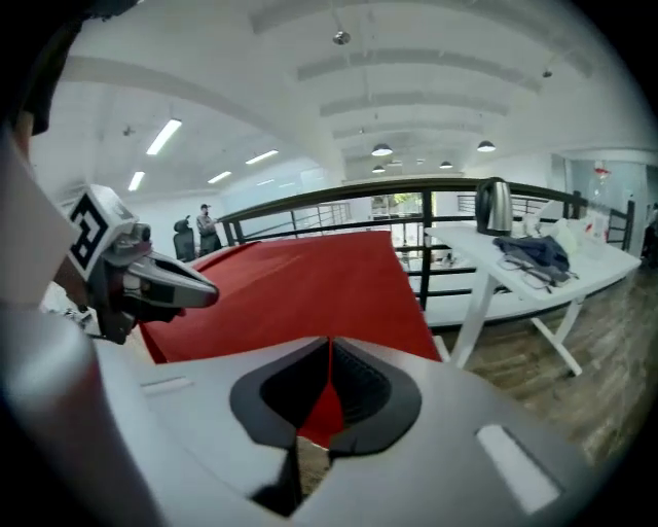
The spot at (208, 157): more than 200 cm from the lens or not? Yep
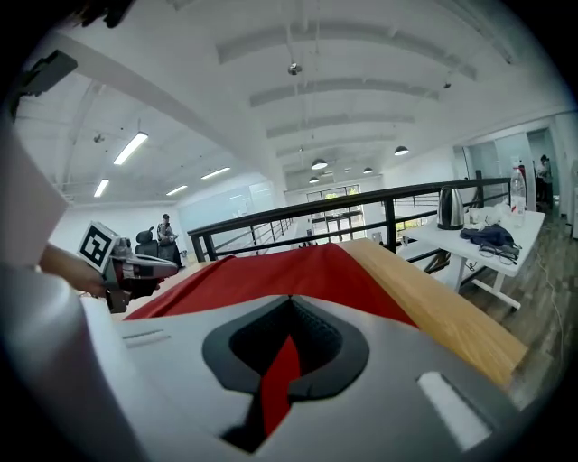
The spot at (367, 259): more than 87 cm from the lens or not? Nope
